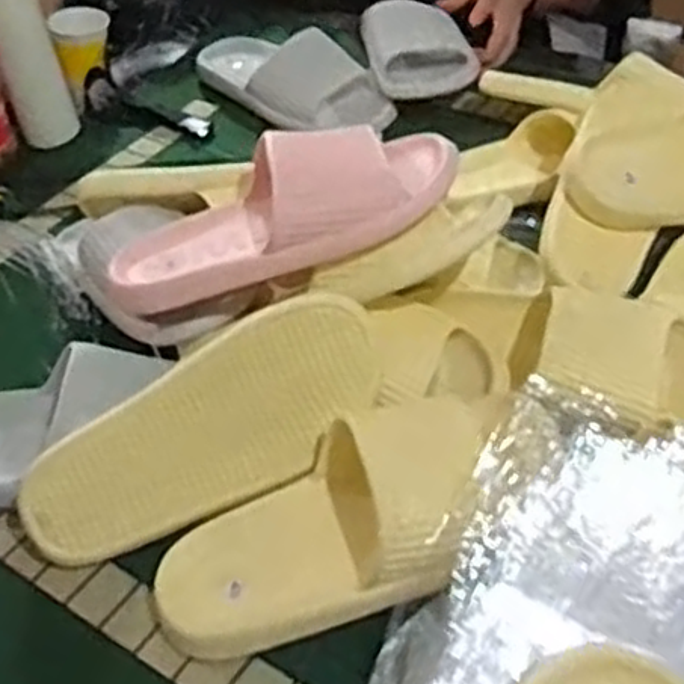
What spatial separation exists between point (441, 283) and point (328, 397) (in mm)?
165

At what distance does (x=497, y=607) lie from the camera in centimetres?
53.9

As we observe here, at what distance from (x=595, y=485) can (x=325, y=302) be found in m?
0.199

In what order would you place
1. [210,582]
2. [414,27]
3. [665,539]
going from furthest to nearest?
[414,27]
[210,582]
[665,539]

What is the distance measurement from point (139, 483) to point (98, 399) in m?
0.073

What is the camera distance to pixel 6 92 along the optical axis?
0.984 meters

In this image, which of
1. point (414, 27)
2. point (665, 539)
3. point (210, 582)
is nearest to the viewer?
point (665, 539)

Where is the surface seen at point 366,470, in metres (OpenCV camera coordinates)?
(0.013, 0.072, 0.593)

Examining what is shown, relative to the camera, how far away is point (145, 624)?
0.624 metres

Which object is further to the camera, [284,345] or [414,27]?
[414,27]

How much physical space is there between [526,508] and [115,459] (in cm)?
25.9

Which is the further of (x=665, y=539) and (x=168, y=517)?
(x=168, y=517)

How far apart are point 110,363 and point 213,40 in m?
0.587

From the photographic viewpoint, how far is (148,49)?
113.7cm

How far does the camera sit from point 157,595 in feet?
2.027

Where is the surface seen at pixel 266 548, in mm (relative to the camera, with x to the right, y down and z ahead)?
(-47, 124, 627)

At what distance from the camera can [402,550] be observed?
0.582 meters

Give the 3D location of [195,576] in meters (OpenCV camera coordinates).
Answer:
(-0.090, 0.139, 0.622)

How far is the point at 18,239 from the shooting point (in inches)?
35.67

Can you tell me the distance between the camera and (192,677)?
598 mm

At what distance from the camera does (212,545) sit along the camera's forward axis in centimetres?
63.1

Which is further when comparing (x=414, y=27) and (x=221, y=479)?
(x=414, y=27)

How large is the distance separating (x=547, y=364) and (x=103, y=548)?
0.308 metres
